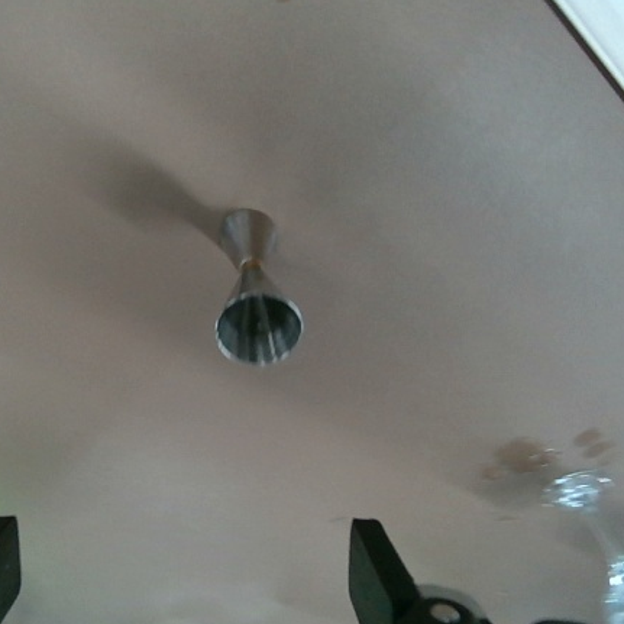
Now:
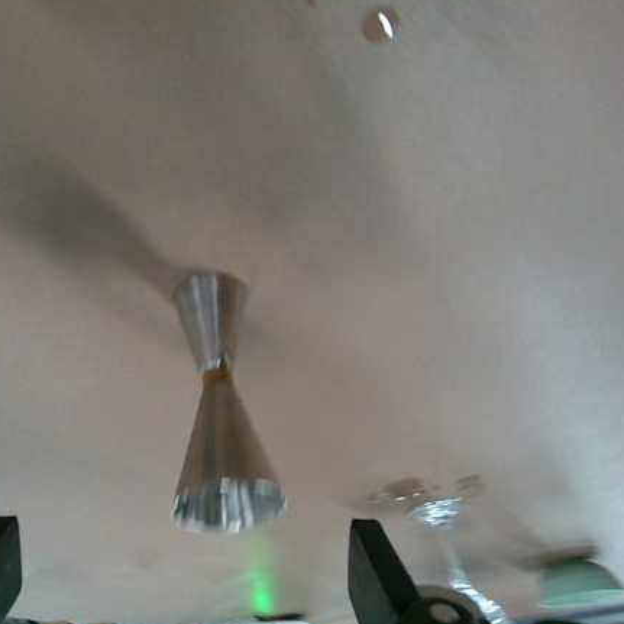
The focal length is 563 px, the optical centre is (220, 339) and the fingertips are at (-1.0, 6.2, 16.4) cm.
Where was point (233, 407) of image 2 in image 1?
[263, 282]
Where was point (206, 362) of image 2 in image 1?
[241, 262]
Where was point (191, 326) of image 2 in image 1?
[231, 247]
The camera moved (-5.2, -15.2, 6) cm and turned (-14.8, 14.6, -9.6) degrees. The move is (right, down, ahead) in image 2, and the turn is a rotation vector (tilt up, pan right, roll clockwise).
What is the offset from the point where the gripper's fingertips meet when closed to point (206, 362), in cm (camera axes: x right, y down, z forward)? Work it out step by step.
Match in image 1: (241, 262)
Lens distortion: small
With the camera's turn undone = (241, 262) rotated by (14.8, -14.6, 9.6) degrees = (119, 94)
Disparity in y = 94 - 362 = -268 px
Pixels from centre = 94 - 339 = -245 px
Depth = (focal length × move down - pixels from centre × move ahead) / disparity = (563 × (-15.2) - (-245) × 6) / (-268) = (-8557.6 - (-1470)) / (-268) = -7087.6 / (-268) = 26.4 cm
Right of the camera = (x - centre x) × depth / focal length = (206 - 220) × 26.4 / 563 = -0.7 cm
Down from the camera = (y - centre y) × depth / focal length = (362 - 339) × 26.4 / 563 = 1.1 cm
From the fingertips = (right, down, depth) - fingertips = (-0.7, 1.1, 26.4) - (-1.0, 6.2, 16.4) = (0.3, -5.1, 10.0) cm
Is that point where the fingertips would close? no
